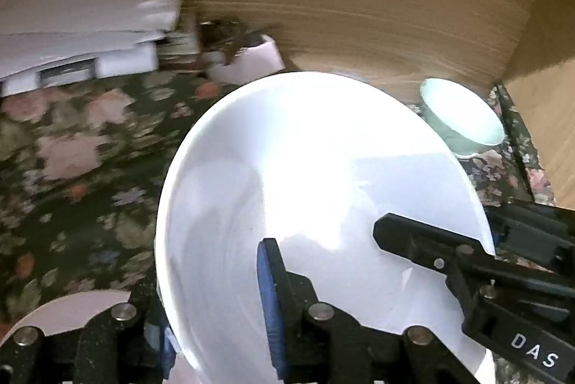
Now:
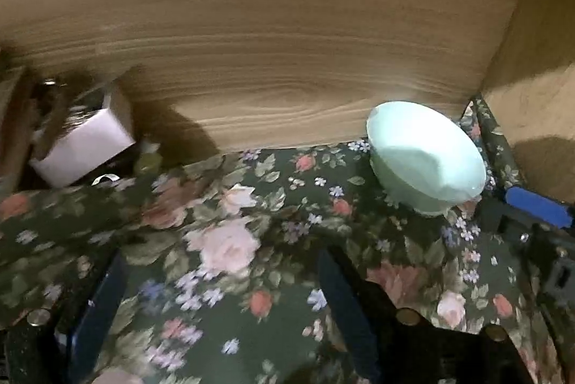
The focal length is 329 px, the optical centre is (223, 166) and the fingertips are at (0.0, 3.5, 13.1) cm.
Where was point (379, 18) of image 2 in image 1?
[434, 15]
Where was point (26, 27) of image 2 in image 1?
out of view
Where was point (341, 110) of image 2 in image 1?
[404, 79]
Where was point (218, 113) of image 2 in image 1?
[321, 68]
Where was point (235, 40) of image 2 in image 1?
[340, 16]
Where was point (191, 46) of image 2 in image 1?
[313, 16]
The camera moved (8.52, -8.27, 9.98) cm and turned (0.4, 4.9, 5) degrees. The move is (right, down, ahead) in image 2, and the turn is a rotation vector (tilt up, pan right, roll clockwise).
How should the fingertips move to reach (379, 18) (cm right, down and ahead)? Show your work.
Same point in image 1: (434, 15)
Lens distortion: too large to triangulate
Depth by eye ≈ 25.5 cm
Right of the camera ≈ 14.2 cm
Down from the camera ≈ -13.5 cm
Offset = (right, down, depth) - fingertips = (14.2, -13.5, 25.5) - (0.0, 3.5, 13.1) = (14.2, -17.0, 12.4) cm
Between the fingers? no
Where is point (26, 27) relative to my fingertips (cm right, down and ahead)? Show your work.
Same point in image 1: out of view, so can't triangulate
Depth by eye ≈ 20.3 cm
Right of the camera ≈ -15.2 cm
Down from the camera ≈ -10.7 cm
Offset = (right, down, depth) - fingertips = (-15.2, -10.7, 20.3) - (0.0, 3.5, 13.1) = (-15.2, -14.2, 7.2) cm
Between the fingers? no
